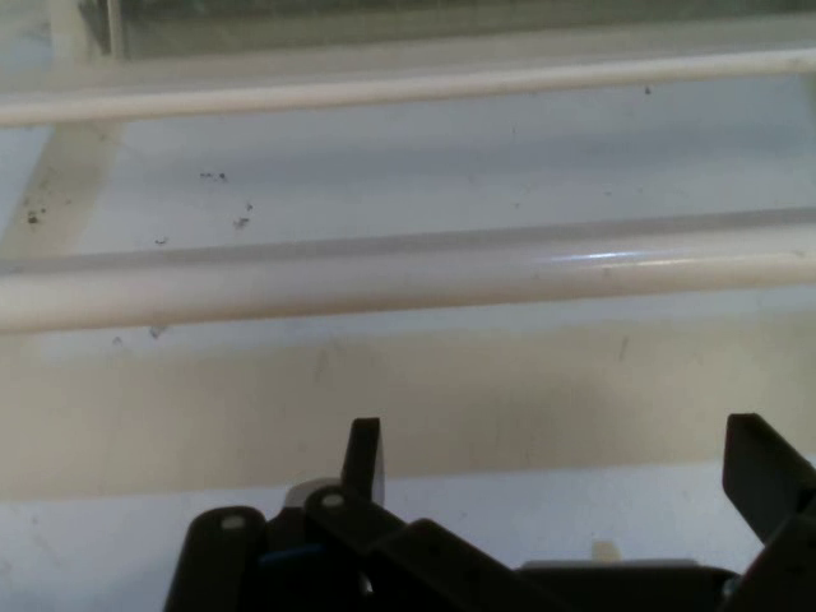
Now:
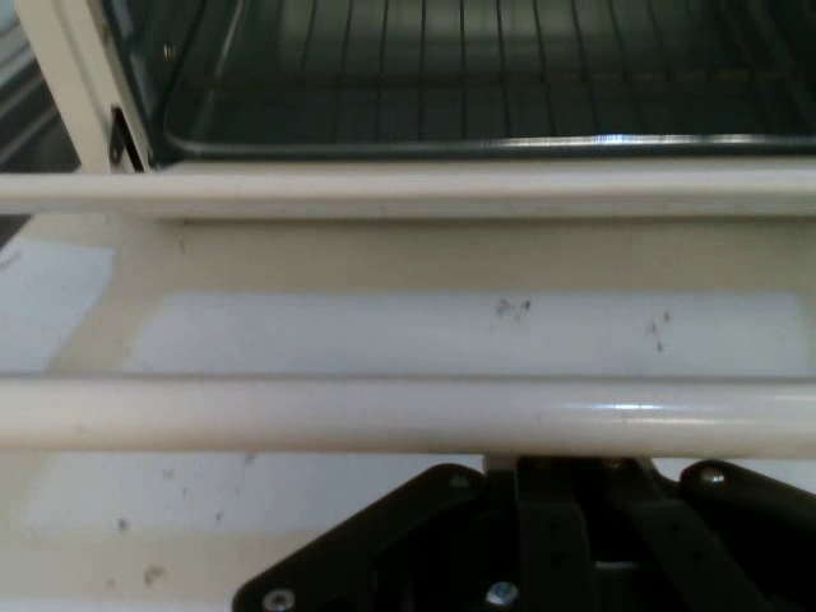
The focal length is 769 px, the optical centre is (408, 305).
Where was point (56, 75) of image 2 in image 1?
out of view
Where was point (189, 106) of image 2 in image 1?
out of view
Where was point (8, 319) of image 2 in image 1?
out of view
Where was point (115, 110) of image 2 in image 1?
out of view
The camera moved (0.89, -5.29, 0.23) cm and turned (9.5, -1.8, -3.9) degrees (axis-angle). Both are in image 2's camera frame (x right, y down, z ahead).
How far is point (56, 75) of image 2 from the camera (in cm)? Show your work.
In image 1: out of view, so can't triangulate
Depth ≈ 35.1 cm
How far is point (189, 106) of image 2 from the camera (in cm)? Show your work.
In image 1: out of view, so can't triangulate
Depth ≈ 45.5 cm
